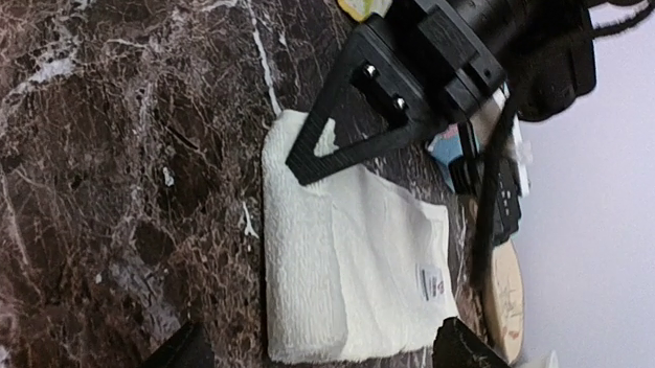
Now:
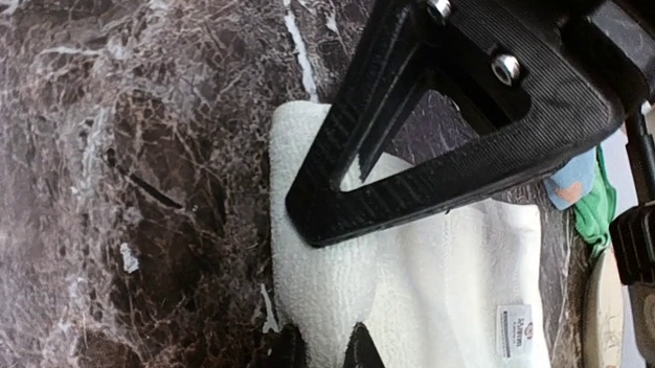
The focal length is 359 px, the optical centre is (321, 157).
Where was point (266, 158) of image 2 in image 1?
[244, 125]
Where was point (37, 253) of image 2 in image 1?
[111, 170]
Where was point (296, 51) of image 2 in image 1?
[260, 57]
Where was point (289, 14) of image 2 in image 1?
[255, 31]
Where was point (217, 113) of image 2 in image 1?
[215, 93]
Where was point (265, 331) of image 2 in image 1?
[246, 233]
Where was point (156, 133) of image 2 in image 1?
[181, 102]
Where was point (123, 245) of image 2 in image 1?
[165, 168]
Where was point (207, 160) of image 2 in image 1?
[211, 122]
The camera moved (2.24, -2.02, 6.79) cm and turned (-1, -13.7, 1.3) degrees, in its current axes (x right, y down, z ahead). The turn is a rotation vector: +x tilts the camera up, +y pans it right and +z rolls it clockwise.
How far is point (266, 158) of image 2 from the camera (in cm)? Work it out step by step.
Same point in image 1: (244, 125)
Lens distortion: small
Without the rotation = (244, 125) rotated by (1, 13.7, -1.3) degrees = (330, 120)
Disparity in x = 330 − 266 = 64 px
Pixels from centre = 330 − 321 = 9 px
Depth = (focal length × move right − pixels from centre × move ahead) ÷ disparity = (359 × 2.24 − 9 × 6.79) ÷ 64 = (804.16 − 61.11) ÷ 64 = 743.05 ÷ 64 = 11.6 cm
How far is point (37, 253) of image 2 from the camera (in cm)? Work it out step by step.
Same point in image 1: (111, 170)
Lens distortion: too large to triangulate
Depth ≈ 6.8 cm
